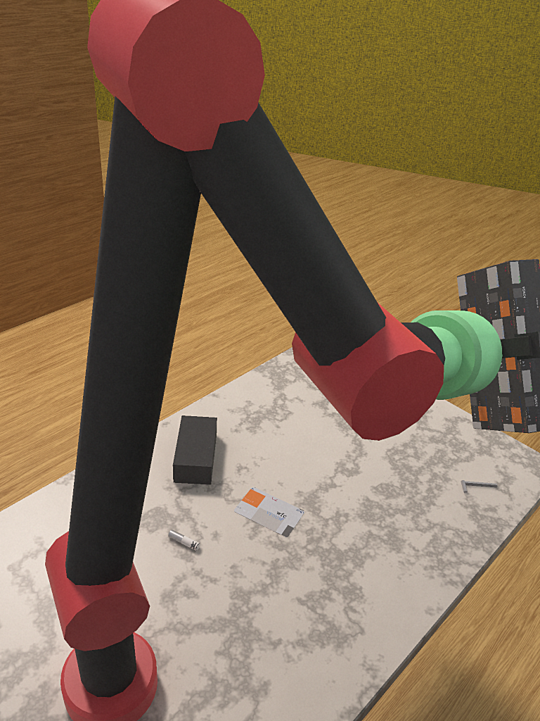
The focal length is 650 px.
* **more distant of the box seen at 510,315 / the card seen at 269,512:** the card
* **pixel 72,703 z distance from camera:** 25.5 inches
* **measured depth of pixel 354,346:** 16.5 inches
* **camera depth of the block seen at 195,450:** 37.1 inches
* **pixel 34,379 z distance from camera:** 87.7 inches
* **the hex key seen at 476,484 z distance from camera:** 38.3 inches
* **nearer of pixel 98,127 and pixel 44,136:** pixel 44,136
